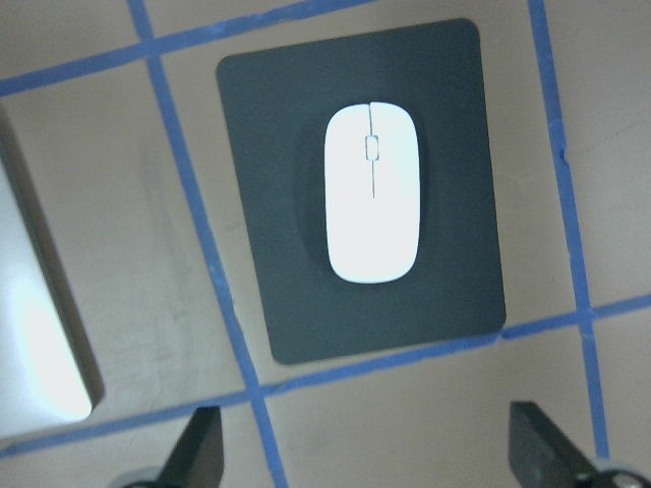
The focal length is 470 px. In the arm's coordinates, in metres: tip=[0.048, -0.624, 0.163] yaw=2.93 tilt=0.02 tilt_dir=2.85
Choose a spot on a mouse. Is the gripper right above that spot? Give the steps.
Mouse: pixel (371, 163)
Going straight down, the gripper lands at: (340, 301)
Error right in the picture ≈ 0.021 m
Error up in the picture ≈ 0.092 m
Picture right, in the arm's axes = (cos(yaw), sin(yaw)) = (cos(2.93), sin(2.93)) = (-0.978, 0.210)
Picture up, in the arm's axes = (-sin(yaw), cos(yaw)) = (-0.210, -0.978)
Move = error right * picture right + error up * picture up = 0.021 * (-0.978, 0.210) + 0.092 * (-0.210, -0.978) = (-0.040, -0.086) m
New position = tip + move = (0.048, -0.624) + (-0.040, -0.086) = (0.008, -0.710) m
Distance to move = sqrt((-0.040)^2 + (-0.086)^2) = 0.095 m
Lined up (within 0.02 m)? 0.095 >= 0.02, so no
